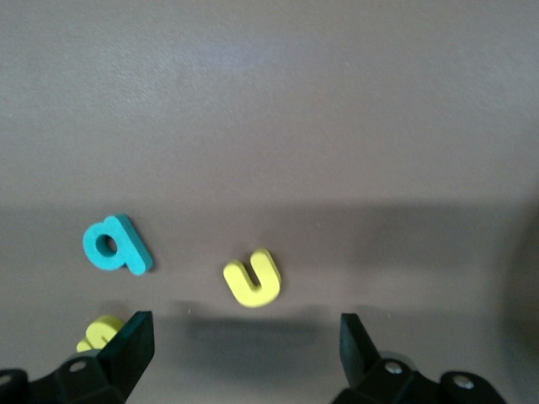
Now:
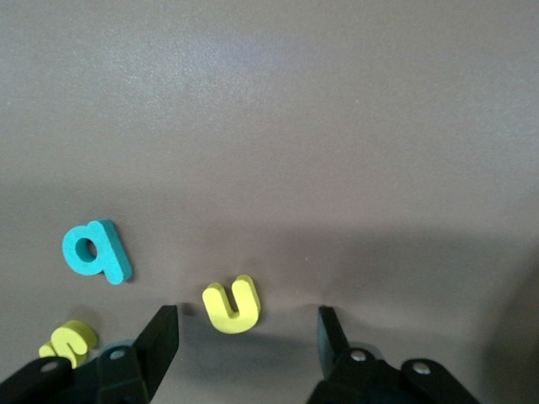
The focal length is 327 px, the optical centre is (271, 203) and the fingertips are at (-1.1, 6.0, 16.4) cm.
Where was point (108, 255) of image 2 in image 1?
[128, 248]
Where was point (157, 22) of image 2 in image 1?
[142, 13]
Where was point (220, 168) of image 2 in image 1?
[223, 149]
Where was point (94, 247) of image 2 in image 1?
[113, 241]
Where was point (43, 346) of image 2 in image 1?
[80, 342]
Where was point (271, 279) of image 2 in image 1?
[287, 249]
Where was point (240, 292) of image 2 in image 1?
[259, 266]
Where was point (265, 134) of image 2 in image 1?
[266, 120]
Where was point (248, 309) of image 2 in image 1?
[269, 281]
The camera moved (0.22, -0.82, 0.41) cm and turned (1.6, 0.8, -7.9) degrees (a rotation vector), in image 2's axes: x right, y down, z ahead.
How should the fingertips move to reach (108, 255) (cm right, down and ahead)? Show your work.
Same point in image 1: (128, 248)
Lens distortion: small
Without the rotation = (128, 248) rotated by (-1.6, -0.8, 7.9) degrees = (117, 237)
Disparity in y = 237 - 255 = -18 px
Pixels from centre = 237 - 203 = 34 px
Depth = (focal length * move down - pixels from centre * move ahead) / disparity = (327 * (-0.82) - 34 * 0.41) / (-18) = (-268.14 - 13.94) / (-18) = -282.08 / (-18) = 15.7 cm
Right of the camera = (x - centre x) * depth / focal length = (108 - 271) * 15.7 / 327 = -7.8 cm
Down from the camera = (y - centre y) * depth / focal length = (255 - 203) * 15.7 / 327 = 2.5 cm
Offset = (right, down, depth) - fingertips = (-7.8, 2.5, 15.7) - (-1.1, 6.0, 16.4) = (-6.7, -3.5, -0.7) cm
Between the fingers? no
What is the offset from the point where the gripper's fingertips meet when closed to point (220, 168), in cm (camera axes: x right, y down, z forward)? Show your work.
Same point in image 1: (223, 149)
Lens distortion: small
Without the rotation = (223, 149) rotated by (-1.6, -0.8, 7.9) degrees = (226, 152)
Disparity in y = 152 - 168 = -16 px
Pixels from centre = 152 - 203 = -51 px
Depth = (focal length * move down - pixels from centre * move ahead) / disparity = (327 * (-0.82) - (-51) * 0.41) / (-16) = (-268.14 - (-20.91)) / (-16) = -247.23 / (-16) = 15.5 cm
Right of the camera = (x - centre x) * depth / focal length = (220 - 271) * 15.5 / 327 = -2.4 cm
Down from the camera = (y - centre y) * depth / focal length = (168 - 203) * 15.5 / 327 = -1.7 cm
Offset = (right, down, depth) - fingertips = (-2.4, -1.7, 15.5) - (-1.1, 6.0, 16.4) = (-1.3, -7.7, -0.9) cm
Between the fingers? no
